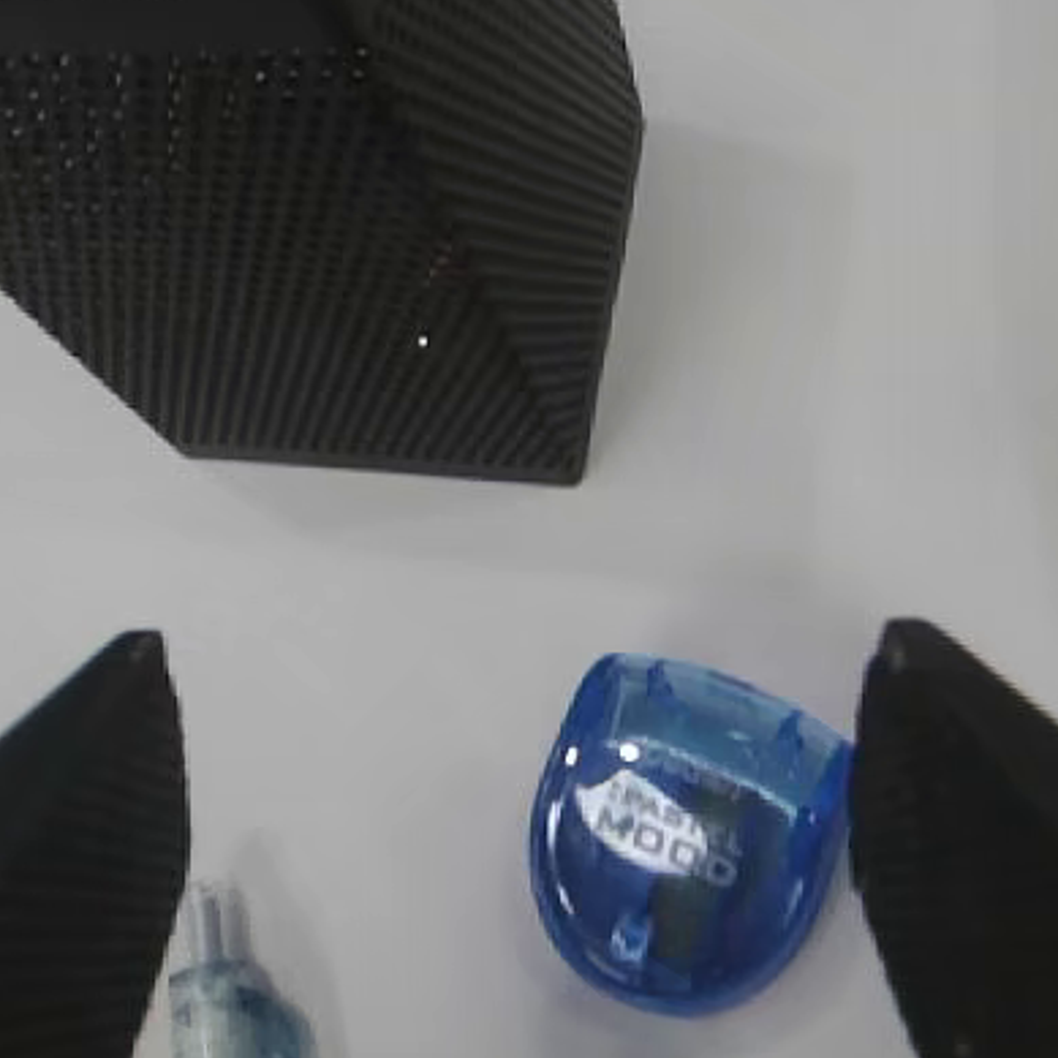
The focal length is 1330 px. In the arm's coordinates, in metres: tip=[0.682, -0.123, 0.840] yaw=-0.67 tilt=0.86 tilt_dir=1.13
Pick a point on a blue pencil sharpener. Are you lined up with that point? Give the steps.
Blue pencil sharpener: at (694, 868)
Spot straight below the gripper: (614, 749)
Gap right in the image: about 0.010 m
Gap up in the image: about -0.015 m
Image right, in the arm's axes = (cos(yaw), sin(yaw)) = (cos(-0.67), sin(-0.67)) = (0.784, -0.621)
Image up, in the arm's axes = (-sin(yaw), cos(yaw)) = (0.621, 0.784)
Move = gap right * image right + gap up * image up = 0.010 * (0.784, -0.621) + (-0.015) * (0.621, 0.784) = (-0.001, -0.018) m
Target = tip + move = (0.682, -0.123) + (-0.001, -0.018) = (0.681, -0.141) m
Distance to move = sqrt((-0.001)^2 + (-0.018)^2) = 0.018 m
Lined up (within 0.02 m)? 0.018 < 0.02, so yes
